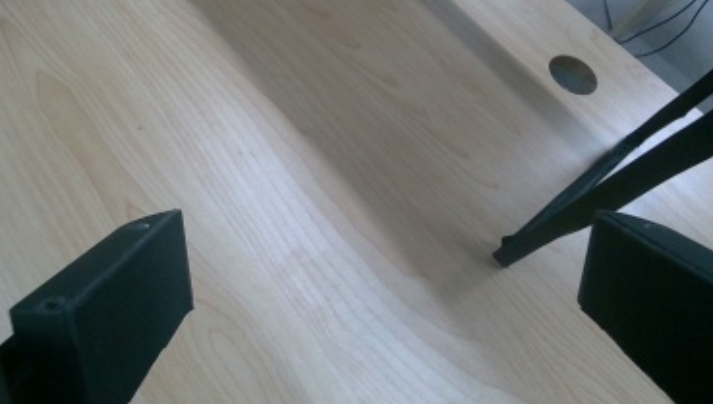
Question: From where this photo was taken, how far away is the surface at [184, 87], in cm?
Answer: 31.6 cm

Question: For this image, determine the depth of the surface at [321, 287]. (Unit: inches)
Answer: 10.7 in

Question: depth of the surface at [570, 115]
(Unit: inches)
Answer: 15.1 in

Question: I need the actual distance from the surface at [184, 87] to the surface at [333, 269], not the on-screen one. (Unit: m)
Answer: 0.180 m

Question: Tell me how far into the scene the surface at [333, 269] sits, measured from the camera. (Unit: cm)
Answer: 27.8 cm

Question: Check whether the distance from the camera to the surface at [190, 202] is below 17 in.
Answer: yes

